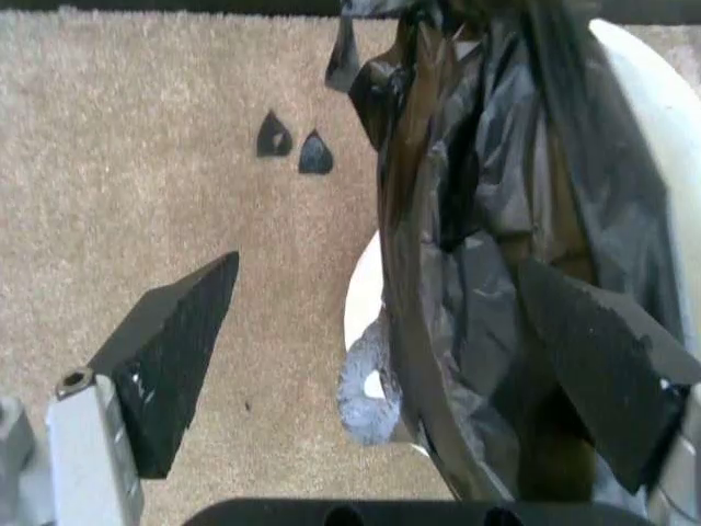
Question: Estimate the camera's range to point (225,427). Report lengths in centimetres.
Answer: Depth: 38 centimetres.

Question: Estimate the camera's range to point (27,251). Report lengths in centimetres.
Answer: Depth: 37 centimetres.

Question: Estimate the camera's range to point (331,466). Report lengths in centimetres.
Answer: Depth: 40 centimetres.

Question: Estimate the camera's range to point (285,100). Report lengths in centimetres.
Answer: Depth: 47 centimetres.

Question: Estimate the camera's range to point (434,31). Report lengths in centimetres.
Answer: Depth: 22 centimetres.

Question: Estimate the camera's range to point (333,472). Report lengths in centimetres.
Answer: Depth: 40 centimetres.

